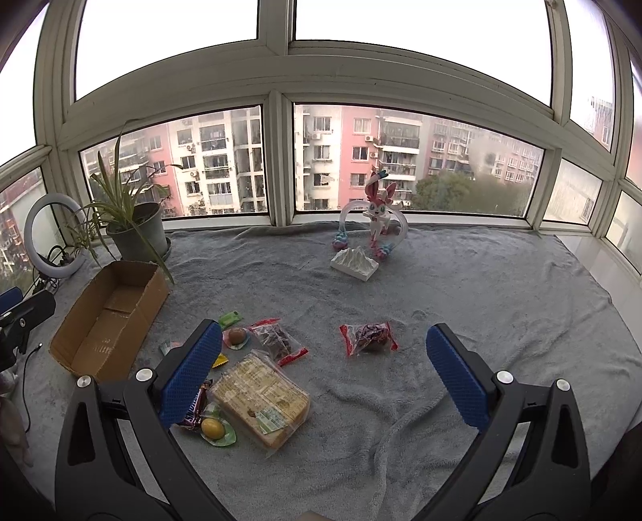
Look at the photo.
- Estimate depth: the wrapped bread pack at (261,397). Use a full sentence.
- From where the picture was taken, the wrapped bread pack at (261,397) is about 24.0 cm away.
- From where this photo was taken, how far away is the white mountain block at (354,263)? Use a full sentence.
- The z-distance from the camera to the white mountain block at (354,263) is 47.6 cm.
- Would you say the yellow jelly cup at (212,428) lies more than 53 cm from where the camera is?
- no
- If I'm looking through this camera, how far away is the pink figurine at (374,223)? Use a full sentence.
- Seen from the camera, the pink figurine at (374,223) lies at a depth of 54.4 cm.
